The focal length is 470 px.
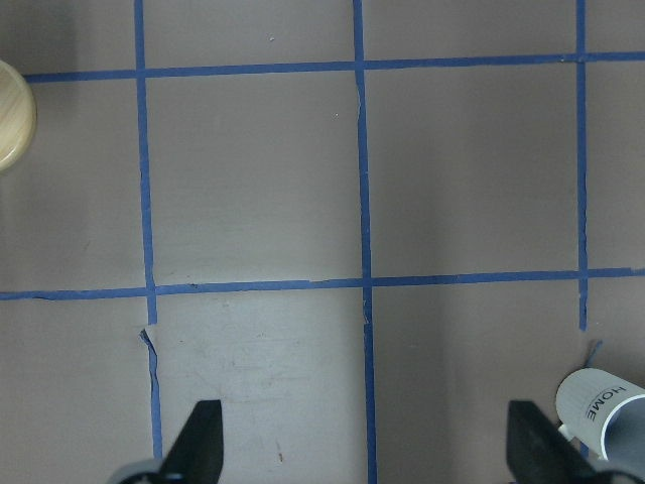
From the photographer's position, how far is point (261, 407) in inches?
20.56

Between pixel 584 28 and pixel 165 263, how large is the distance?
526 millimetres

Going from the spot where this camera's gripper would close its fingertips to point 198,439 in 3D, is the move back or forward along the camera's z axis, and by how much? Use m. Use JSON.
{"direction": "back", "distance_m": 0.039}

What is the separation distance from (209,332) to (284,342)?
0.09 metres

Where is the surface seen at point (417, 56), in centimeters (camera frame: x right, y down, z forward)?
(10.1, -20.4, 50.9)

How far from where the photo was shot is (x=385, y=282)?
517 mm

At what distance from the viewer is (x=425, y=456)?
20.65 inches

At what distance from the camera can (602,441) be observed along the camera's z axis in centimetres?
42.8

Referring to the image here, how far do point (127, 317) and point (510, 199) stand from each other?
17.44 inches

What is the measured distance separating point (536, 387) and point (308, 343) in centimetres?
25.9

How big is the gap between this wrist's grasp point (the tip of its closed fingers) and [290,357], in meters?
0.37

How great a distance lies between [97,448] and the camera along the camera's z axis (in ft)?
1.72

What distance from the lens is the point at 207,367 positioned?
0.52 meters

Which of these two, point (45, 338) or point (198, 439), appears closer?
point (198, 439)

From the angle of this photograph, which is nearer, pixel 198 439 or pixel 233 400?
pixel 198 439

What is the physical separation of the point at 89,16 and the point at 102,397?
420mm

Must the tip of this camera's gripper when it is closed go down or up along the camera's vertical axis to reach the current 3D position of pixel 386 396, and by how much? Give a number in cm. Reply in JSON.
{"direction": "down", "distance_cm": 11.3}

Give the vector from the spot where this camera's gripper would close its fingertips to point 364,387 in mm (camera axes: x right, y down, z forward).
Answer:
(31, 103, 361)

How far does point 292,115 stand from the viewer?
0.51 metres

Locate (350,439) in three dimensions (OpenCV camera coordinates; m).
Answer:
(0.028, 0.219, 0.524)

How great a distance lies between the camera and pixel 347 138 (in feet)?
1.68

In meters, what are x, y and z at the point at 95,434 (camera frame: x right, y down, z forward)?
(-0.258, 0.213, 0.523)

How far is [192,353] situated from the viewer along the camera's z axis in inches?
20.48

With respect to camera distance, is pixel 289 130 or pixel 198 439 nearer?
pixel 198 439

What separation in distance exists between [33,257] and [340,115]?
0.37 meters
